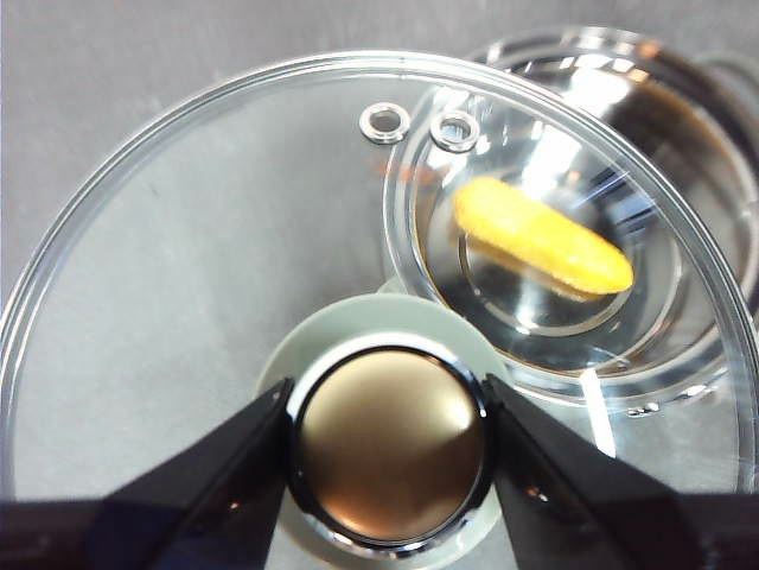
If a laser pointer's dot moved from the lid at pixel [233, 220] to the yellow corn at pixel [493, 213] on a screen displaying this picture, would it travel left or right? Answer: Right
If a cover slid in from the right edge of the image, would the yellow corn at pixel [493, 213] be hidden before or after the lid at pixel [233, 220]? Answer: Before
